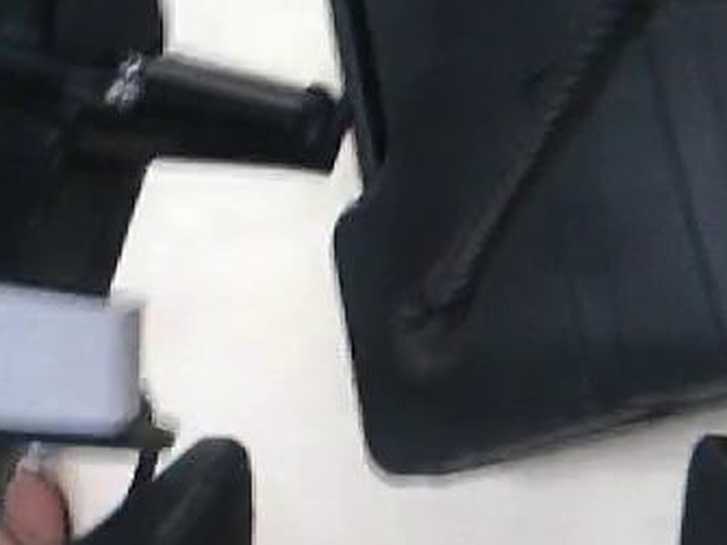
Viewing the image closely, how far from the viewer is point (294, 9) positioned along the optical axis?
46.6 centimetres

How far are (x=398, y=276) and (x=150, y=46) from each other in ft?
0.31

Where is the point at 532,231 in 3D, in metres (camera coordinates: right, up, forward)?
(0.041, 0.010, 0.255)

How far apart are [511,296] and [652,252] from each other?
46 millimetres

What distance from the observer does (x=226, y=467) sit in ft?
0.38

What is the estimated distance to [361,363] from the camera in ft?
1.02

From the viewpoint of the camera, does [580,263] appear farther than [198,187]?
No

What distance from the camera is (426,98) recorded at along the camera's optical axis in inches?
11.40

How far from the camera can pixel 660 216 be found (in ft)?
0.73

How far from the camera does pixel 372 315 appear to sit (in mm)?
306

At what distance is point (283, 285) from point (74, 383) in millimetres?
260

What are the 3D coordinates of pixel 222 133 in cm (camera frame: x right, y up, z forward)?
(-3.3, 3.3, 25.7)

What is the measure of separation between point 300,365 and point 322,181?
3.04 inches

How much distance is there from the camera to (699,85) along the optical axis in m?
0.21

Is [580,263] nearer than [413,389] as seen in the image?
Yes

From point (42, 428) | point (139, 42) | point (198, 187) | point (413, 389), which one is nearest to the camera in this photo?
point (42, 428)

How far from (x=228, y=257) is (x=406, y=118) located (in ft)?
0.74

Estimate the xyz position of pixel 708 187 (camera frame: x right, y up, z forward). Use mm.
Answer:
(69, 17, 211)

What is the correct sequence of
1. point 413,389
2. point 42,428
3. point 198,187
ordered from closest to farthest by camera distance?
point 42,428
point 413,389
point 198,187

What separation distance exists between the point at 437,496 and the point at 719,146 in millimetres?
195

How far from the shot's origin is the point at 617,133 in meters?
0.23

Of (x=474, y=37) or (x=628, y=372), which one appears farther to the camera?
(x=474, y=37)

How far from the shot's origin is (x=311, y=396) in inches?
17.34
